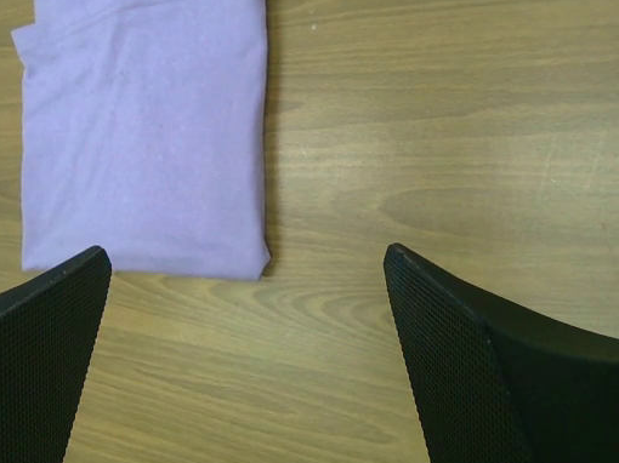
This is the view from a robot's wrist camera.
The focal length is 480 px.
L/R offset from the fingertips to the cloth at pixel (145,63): Left by 8.4cm.
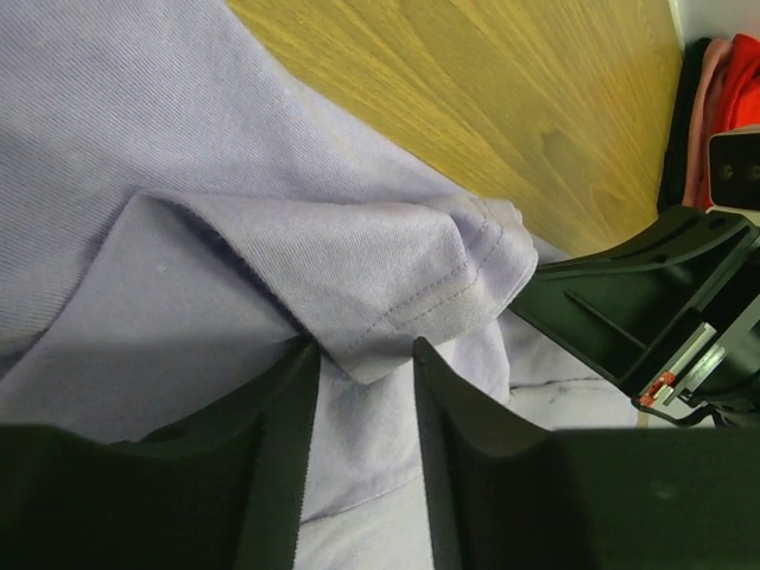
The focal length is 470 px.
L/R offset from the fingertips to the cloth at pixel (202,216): Left by 3.3cm.
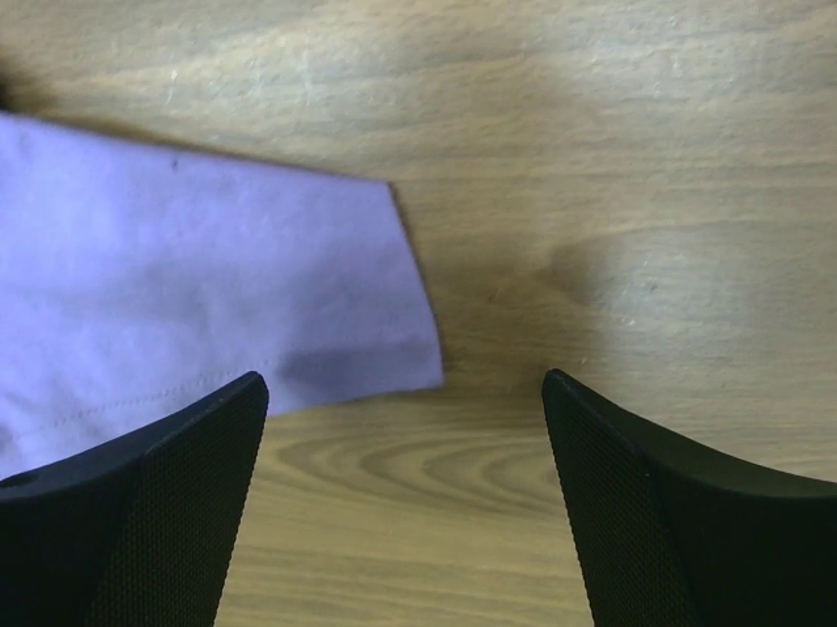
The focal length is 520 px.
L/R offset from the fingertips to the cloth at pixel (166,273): Left by 7.0cm.
